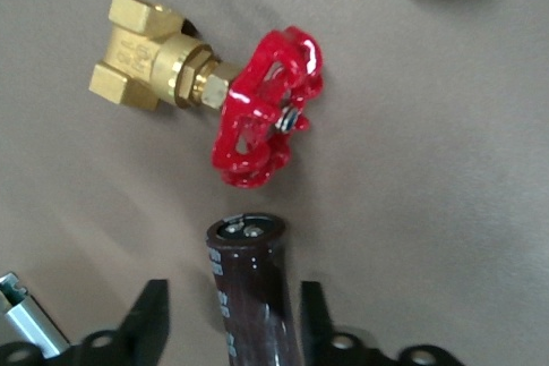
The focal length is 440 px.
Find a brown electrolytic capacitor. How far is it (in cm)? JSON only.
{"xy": [246, 244], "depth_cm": 14.8}
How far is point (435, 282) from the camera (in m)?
0.172
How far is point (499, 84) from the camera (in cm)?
15.1
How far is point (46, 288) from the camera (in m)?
0.196
